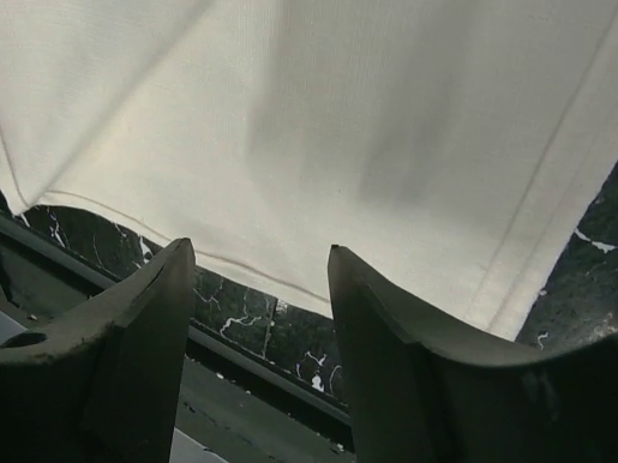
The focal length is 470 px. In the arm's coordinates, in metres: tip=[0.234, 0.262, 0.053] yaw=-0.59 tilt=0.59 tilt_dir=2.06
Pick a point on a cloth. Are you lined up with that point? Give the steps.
Cloth: at (271, 82)
Going straight down, the gripper lands at: (314, 190)
Offset right in the image ≈ -0.017 m
Offset up in the image ≈ 0.040 m
Image right, in the arm's axes = (cos(yaw), sin(yaw)) = (cos(-0.59), sin(-0.59)) = (0.831, -0.556)
Image up, in the arm's axes = (-sin(yaw), cos(yaw)) = (0.556, 0.831)
Move = offset right · image right + offset up · image up = -0.017 · (0.831, -0.556) + 0.040 · (0.556, 0.831) = (0.008, 0.043) m
New position = tip + move = (0.234, 0.262) + (0.008, 0.043) = (0.242, 0.305) m
Length of the move = √(0.008² + 0.043²) = 0.044 m
Lined up (within 0.02 m)? 0.044 ≥ 0.02, so no
